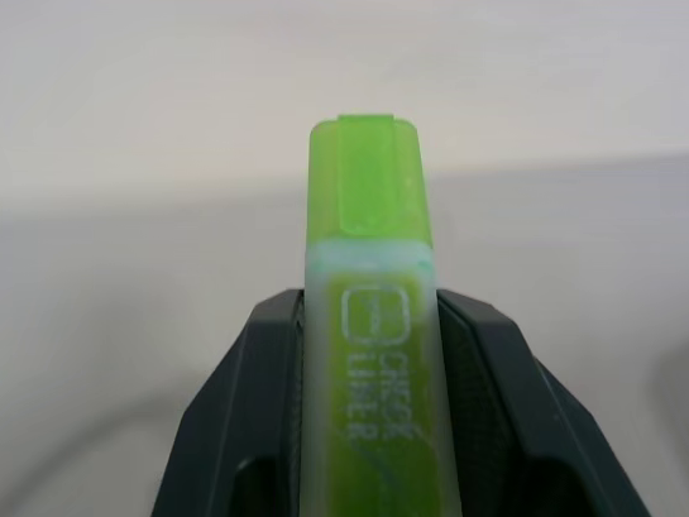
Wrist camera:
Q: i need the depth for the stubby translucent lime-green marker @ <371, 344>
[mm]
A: Close to 81 millimeters.
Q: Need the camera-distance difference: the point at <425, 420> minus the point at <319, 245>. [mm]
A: Just about -20 millimeters.
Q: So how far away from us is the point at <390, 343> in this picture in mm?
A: 81 millimeters.
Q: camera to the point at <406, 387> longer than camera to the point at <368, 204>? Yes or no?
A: No.
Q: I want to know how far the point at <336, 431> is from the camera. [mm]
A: 75 millimeters, roughly.
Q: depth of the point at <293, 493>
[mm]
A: Depth: 64 millimeters.
